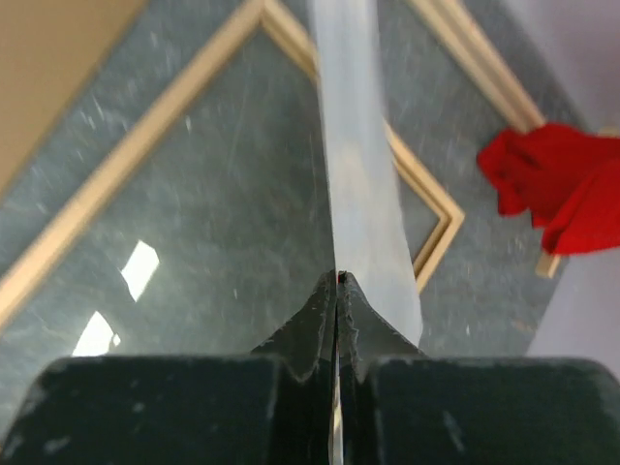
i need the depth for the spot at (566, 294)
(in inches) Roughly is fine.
25 in

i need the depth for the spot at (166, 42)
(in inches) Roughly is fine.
14 in

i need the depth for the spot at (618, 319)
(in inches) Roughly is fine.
22 in

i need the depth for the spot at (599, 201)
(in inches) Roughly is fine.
13 in

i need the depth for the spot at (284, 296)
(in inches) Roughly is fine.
17 in

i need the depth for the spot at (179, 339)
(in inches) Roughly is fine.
15 in

